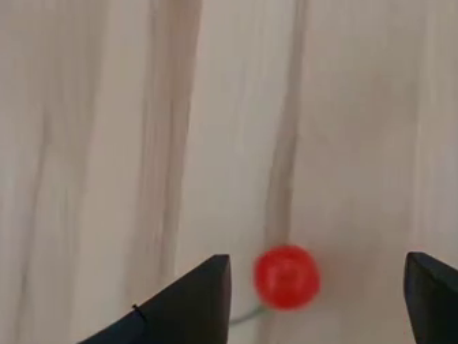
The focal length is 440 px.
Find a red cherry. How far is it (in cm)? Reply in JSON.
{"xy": [286, 269], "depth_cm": 15.7}
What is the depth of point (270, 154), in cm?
18.2
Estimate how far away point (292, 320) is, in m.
0.174
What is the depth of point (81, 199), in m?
0.199
